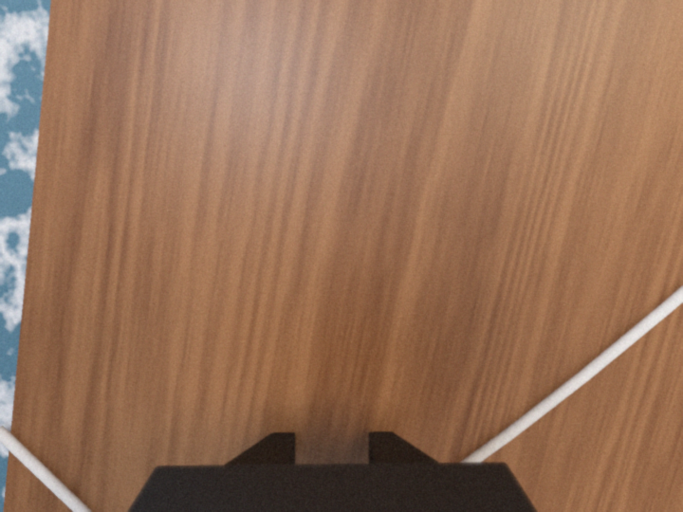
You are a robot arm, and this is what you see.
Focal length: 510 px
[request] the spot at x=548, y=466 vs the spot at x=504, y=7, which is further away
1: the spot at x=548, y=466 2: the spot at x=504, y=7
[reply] 1
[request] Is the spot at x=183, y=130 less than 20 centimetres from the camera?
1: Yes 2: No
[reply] 1
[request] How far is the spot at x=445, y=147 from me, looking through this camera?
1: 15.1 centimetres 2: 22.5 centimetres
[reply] 1
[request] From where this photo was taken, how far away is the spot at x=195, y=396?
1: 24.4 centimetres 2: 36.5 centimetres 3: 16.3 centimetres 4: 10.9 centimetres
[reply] 3
